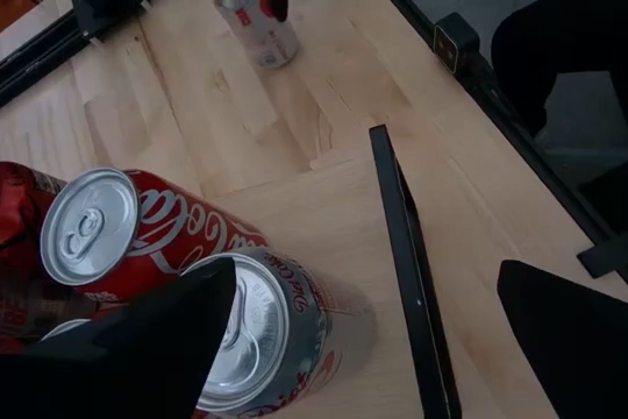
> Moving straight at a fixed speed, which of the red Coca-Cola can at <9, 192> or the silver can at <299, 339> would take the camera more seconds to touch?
the red Coca-Cola can
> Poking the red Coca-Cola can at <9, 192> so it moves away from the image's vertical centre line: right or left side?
right
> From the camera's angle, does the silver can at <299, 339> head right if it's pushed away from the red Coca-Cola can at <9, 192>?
yes
